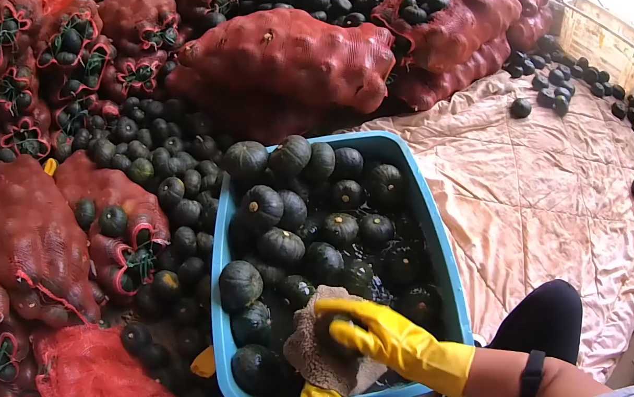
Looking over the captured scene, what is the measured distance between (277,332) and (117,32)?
1.424m

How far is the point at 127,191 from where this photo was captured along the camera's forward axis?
36.19 inches

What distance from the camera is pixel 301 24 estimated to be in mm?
1048

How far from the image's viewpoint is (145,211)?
88.3cm

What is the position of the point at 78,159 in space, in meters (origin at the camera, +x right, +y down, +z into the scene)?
(-0.931, -0.129, 0.992)

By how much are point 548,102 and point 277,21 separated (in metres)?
1.215

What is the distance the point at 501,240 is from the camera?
0.868m

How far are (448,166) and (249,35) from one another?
2.731ft

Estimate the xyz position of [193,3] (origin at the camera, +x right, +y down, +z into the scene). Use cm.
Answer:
(-61.6, -93.8, 127.5)

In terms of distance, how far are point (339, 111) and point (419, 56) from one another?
36.7 cm

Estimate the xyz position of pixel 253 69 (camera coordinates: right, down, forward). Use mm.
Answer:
(-217, -433, 1011)

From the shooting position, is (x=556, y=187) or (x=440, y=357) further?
(x=556, y=187)

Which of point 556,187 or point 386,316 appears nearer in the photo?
point 386,316

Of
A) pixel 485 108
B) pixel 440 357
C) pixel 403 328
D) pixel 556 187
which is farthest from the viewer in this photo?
pixel 485 108

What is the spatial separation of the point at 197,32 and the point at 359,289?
1413 millimetres

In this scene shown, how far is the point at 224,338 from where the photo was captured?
532 mm

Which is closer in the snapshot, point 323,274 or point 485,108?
point 323,274

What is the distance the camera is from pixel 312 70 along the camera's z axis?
987 mm

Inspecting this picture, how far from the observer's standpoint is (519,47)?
1247 mm

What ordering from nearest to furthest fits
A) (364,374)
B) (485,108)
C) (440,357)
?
(440,357) < (364,374) < (485,108)

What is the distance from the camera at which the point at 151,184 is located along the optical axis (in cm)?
97.2

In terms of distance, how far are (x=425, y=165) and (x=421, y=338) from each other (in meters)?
0.764

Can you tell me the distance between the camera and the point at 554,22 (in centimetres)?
137.4
